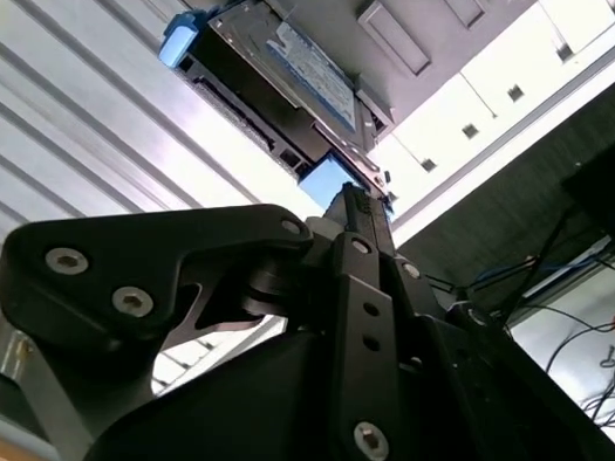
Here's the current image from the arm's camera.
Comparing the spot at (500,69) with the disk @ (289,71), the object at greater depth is the spot at (500,69).
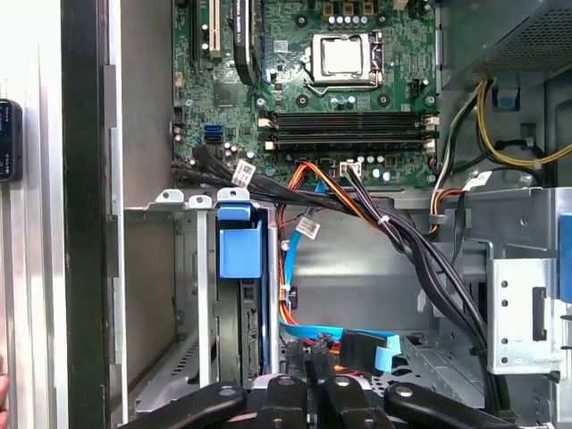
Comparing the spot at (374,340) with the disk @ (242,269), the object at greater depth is the disk @ (242,269).
